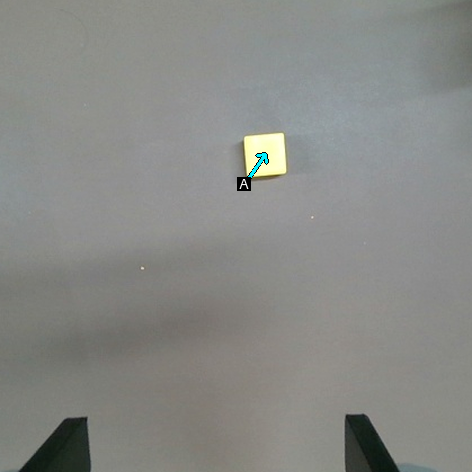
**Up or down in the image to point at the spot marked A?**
Up

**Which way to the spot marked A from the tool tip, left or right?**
Right

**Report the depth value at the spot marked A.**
About 54.2 cm

